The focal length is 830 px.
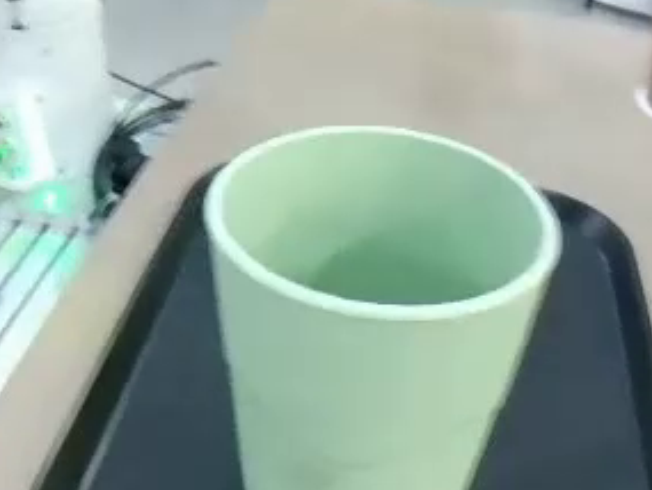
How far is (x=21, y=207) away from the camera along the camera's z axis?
73.4cm

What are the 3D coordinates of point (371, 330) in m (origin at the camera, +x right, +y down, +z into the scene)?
(0.010, 0.018, 0.174)

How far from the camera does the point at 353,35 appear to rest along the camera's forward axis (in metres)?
0.761

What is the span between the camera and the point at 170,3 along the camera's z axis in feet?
11.221

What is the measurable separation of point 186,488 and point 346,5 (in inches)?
24.32

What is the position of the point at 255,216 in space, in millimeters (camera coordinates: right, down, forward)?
(-19, -8, 228)

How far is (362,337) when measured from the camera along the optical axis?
175mm

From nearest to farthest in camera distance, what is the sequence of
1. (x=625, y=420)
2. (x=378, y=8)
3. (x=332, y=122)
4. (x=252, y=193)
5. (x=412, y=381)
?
(x=412, y=381) < (x=252, y=193) < (x=625, y=420) < (x=332, y=122) < (x=378, y=8)

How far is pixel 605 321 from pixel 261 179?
0.267 m

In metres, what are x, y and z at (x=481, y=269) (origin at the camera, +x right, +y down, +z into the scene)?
(0.045, 0.006, 0.236)

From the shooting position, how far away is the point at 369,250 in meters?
0.255

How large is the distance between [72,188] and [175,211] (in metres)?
0.294

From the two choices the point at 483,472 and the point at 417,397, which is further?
the point at 483,472

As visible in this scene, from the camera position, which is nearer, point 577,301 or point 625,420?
point 625,420

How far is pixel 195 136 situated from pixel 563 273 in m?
0.271

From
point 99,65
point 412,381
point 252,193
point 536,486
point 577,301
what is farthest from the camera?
point 99,65

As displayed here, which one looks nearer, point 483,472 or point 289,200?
point 289,200

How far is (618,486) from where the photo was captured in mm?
335

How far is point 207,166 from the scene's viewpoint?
1.775 feet

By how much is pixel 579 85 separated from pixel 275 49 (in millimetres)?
267

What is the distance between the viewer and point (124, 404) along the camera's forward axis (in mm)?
362

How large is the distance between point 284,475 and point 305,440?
0.072 ft

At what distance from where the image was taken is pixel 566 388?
0.385 meters
